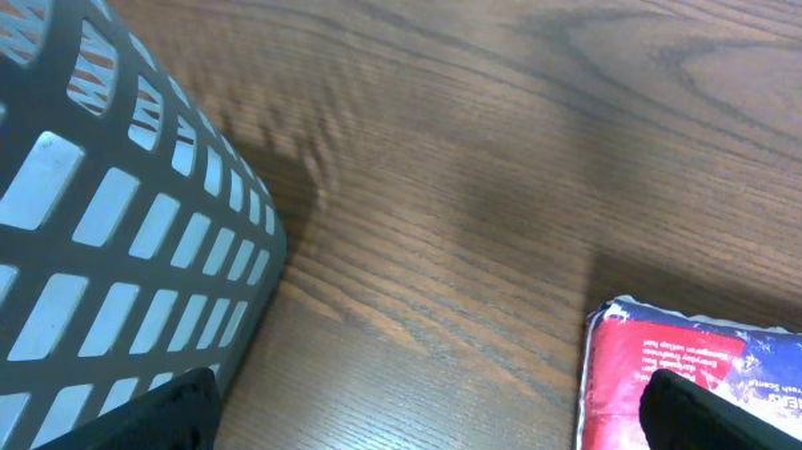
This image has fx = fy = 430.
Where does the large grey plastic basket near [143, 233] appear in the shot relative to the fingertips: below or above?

above

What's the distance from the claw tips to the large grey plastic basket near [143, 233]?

119 mm

